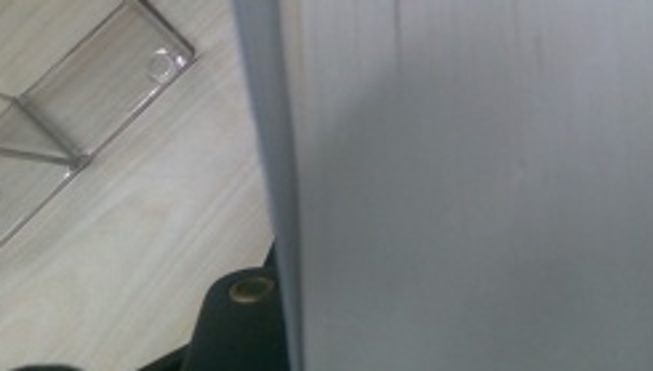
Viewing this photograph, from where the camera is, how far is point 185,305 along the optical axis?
0.30 meters

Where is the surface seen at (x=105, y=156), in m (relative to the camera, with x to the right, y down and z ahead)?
(-0.110, -0.015, 0.307)

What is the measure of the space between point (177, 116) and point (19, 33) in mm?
88

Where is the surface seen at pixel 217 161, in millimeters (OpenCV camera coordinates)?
(-55, -13, 306)

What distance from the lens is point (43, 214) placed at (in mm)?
306

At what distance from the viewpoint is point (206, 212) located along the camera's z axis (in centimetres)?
30.6

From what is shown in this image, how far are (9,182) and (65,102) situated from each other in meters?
0.05

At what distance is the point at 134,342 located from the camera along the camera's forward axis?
0.30 meters

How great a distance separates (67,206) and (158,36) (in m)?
0.10

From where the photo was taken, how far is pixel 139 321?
1.000 feet

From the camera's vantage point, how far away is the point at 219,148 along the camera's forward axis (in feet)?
1.01

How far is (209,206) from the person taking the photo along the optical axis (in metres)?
0.31

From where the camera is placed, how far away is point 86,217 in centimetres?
30.6

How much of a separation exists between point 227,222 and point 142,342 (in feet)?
0.24

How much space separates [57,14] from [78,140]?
0.214ft

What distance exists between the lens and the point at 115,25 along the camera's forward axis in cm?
30.8

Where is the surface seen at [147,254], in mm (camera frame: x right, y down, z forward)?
(-88, 34, 305)

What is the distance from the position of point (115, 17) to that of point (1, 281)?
142mm
